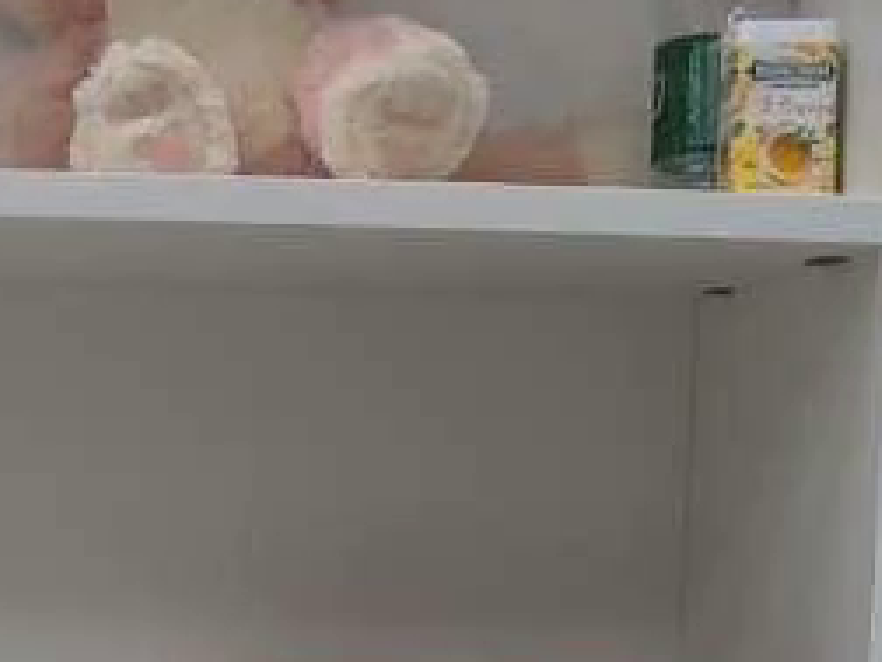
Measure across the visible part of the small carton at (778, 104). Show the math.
Real size ≈ 4.5 cm
Opposite edges: (724, 103), (836, 106)
Size in pixels = sqrt((836 - 724)^2 + (106 - 103)^2) = 112 px
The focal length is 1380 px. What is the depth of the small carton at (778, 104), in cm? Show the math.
Depth = focal length * real size / size in pixels = 1380 * 4.5 / 112 = 55.4 cm
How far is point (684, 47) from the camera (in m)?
0.61
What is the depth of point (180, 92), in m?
0.57
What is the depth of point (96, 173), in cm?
52.0
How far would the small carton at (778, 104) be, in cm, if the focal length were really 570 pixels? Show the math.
Depth = focal length * real size / size in pixels = 570 * 4.5 / 112 = 22.9 cm
